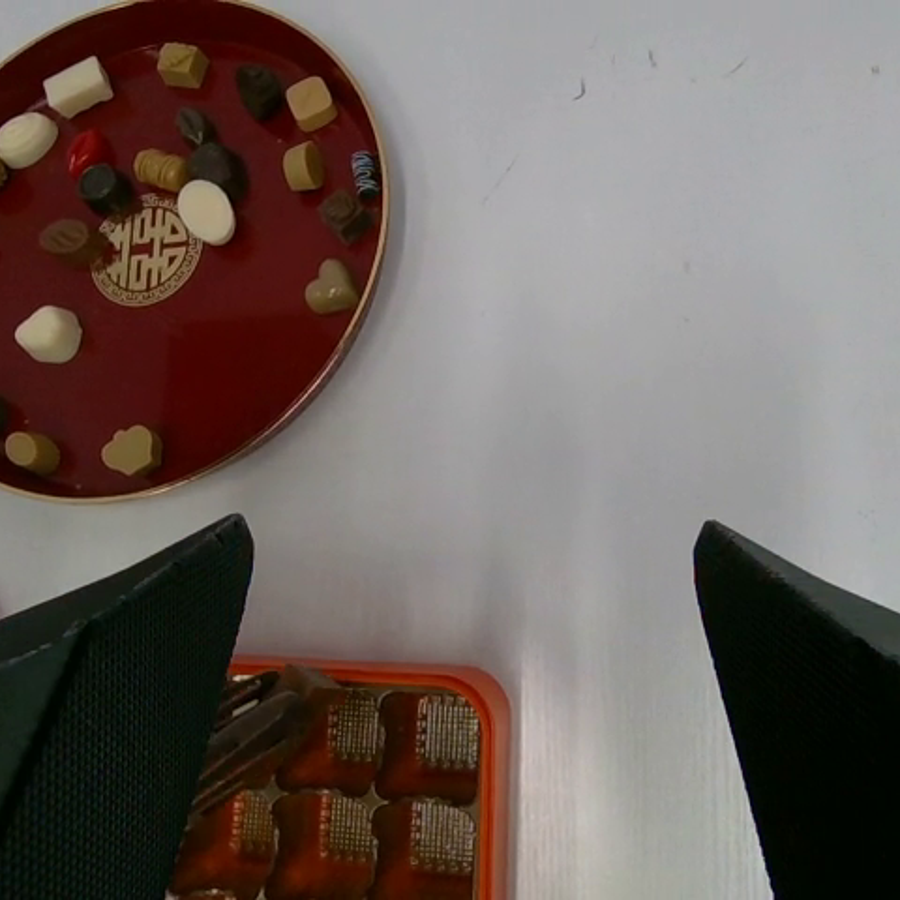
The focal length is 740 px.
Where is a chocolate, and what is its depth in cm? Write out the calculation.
Location: (261, 92)
Endpoints: (245, 65), (274, 114)
Size in pixels = √((274 − 245)² + (114 − 65)²) = 57 px
Actual size ≈ 3.2 cm
Depth = focal length × actual size ÷ size in pixels = 740 × 3.2 ÷ 57 = 41.5 cm
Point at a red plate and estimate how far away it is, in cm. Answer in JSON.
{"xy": [214, 364], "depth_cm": 39.5}
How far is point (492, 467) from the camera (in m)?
0.363
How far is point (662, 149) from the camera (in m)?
0.385
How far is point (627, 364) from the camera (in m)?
0.364
